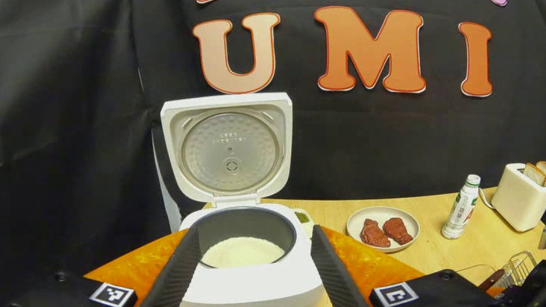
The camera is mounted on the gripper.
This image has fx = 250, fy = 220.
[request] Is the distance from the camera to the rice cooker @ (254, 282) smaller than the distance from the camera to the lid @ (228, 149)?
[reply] yep
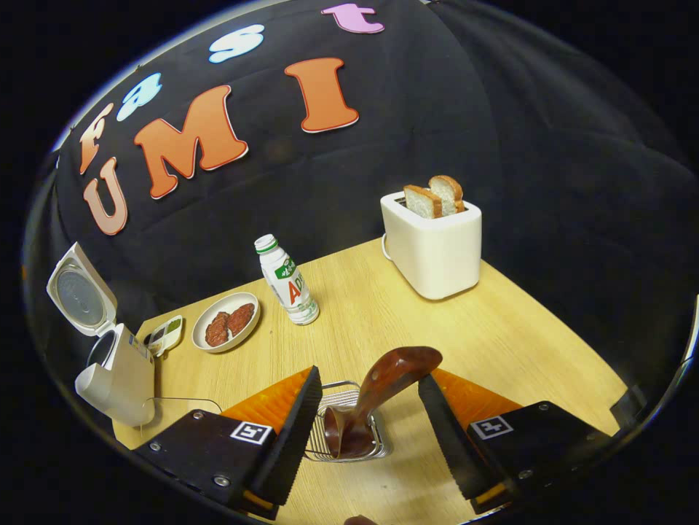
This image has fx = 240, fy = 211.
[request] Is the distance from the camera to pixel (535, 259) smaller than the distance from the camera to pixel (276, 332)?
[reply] nope
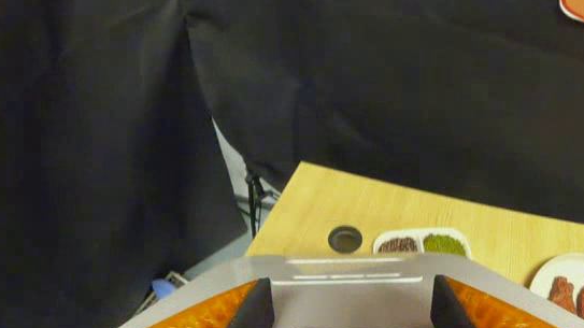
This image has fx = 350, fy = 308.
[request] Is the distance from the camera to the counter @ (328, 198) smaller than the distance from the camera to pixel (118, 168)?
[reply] yep
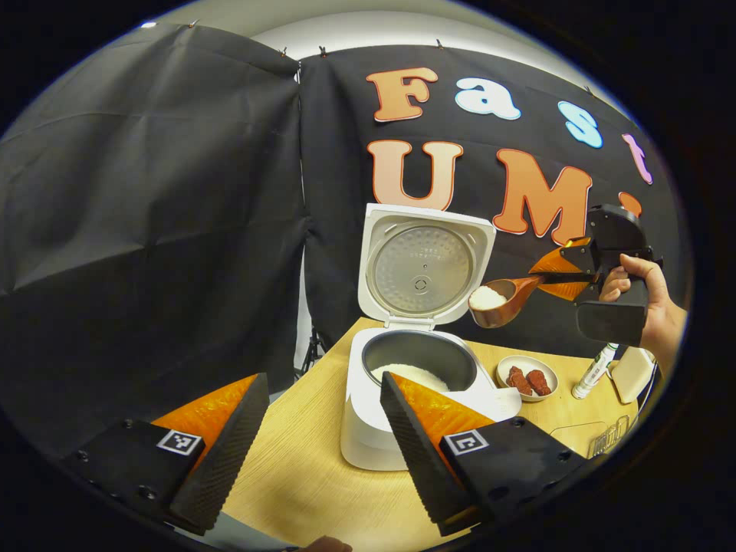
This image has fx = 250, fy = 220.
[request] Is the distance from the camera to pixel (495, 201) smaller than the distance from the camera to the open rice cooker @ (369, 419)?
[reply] nope
